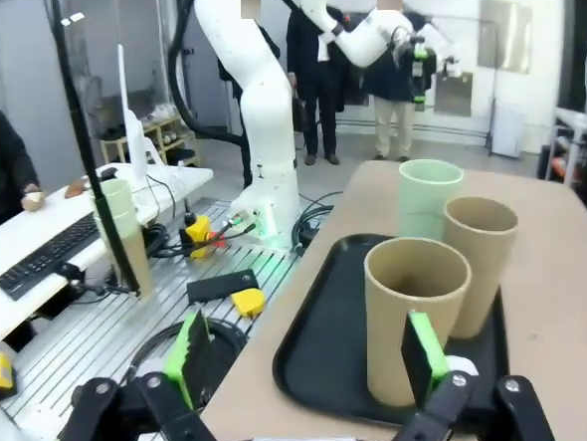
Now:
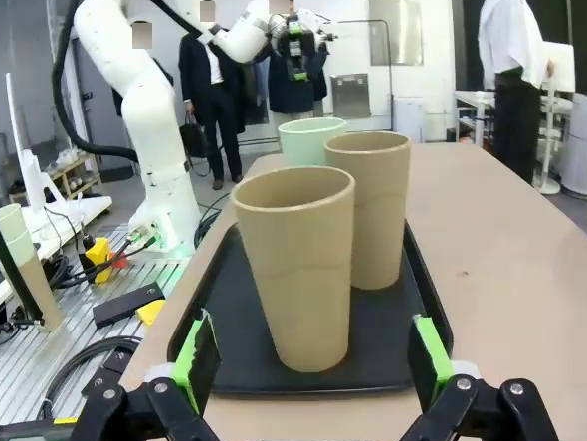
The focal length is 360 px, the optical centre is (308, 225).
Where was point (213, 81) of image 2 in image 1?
[319, 59]
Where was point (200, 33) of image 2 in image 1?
[321, 31]
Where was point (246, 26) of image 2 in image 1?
[368, 32]
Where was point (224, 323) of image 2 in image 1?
[321, 340]
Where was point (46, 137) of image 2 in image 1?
[143, 86]
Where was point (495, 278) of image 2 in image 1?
[558, 347]
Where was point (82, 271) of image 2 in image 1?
[179, 244]
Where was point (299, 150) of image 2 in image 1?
[416, 200]
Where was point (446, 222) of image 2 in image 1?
[529, 277]
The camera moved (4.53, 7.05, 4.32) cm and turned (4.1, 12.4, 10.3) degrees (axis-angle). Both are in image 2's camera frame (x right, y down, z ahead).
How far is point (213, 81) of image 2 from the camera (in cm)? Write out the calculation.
In image 1: (319, 59)
Lens distortion: too large to triangulate
Depth ≈ 286.0 cm
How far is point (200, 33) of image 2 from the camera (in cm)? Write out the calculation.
In image 1: (321, 31)
Lens distortion: too large to triangulate
Depth ≈ 77.5 cm
